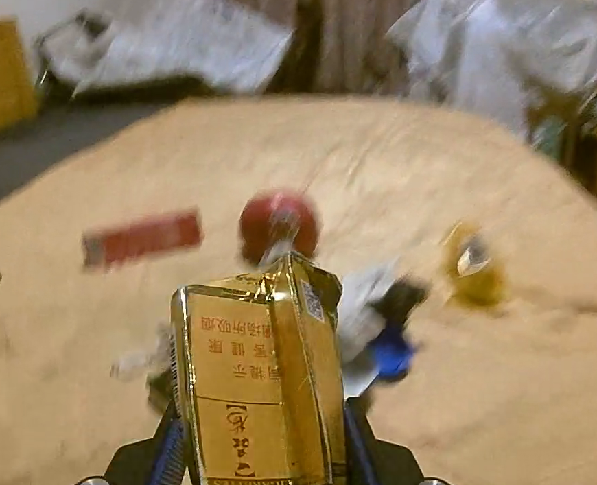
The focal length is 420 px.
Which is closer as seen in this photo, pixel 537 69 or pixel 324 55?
pixel 537 69

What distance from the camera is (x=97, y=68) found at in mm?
1774

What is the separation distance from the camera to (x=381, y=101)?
53.72 inches

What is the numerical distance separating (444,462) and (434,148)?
746 mm

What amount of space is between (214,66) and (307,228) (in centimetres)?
185.4

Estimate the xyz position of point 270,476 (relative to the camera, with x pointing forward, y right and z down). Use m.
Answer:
(0.098, -0.007, 0.061)

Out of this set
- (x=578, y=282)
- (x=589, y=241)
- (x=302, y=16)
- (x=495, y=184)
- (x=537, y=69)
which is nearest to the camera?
(x=578, y=282)

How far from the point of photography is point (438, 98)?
6.534 ft

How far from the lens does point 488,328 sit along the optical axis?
0.329 m

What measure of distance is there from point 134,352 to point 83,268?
0.562ft

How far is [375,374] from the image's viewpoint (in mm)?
260

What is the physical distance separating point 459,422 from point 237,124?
0.981 meters

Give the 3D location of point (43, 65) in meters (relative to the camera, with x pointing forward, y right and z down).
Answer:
(1.688, -1.230, -0.934)

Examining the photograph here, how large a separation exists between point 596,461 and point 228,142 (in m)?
0.868

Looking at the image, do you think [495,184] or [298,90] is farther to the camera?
[298,90]

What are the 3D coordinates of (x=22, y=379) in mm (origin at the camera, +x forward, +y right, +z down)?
(278, -226, 106)

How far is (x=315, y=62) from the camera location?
7.801ft

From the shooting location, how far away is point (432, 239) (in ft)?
1.573

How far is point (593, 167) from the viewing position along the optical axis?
149.9 centimetres

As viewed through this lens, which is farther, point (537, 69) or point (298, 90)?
point (298, 90)

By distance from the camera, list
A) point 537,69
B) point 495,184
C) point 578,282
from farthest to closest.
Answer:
1. point 537,69
2. point 495,184
3. point 578,282

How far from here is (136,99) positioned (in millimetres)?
1653

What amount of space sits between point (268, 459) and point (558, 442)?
8.97 inches
